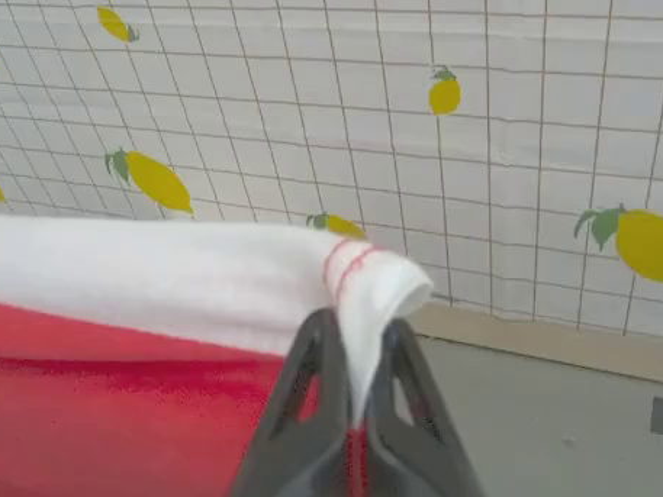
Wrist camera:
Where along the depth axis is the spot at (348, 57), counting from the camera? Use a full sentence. The distance from the camera to the spot at (348, 57) is 67.6 centimeters.
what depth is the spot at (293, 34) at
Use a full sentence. The distance from the camera to the spot at (293, 34) is 68.2 centimeters.
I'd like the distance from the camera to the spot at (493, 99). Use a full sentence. The camera is separated from the spot at (493, 99) by 64.6 centimeters.
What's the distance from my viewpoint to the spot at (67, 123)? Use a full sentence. The spot at (67, 123) appears at a camera distance of 89.6 centimeters.
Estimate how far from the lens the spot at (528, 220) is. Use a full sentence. The picture puts the spot at (528, 220) at a depth of 72.1 centimeters.
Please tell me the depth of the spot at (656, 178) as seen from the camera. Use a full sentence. In camera coordinates, the spot at (656, 178) has a depth of 63.5 centimeters.
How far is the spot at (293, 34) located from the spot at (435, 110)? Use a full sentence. A straight line from the spot at (293, 34) to the spot at (435, 110) would be 15.3 centimeters long.
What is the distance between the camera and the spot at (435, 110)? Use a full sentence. Relative to the camera, the spot at (435, 110) sits at a depth of 67.6 centimeters.
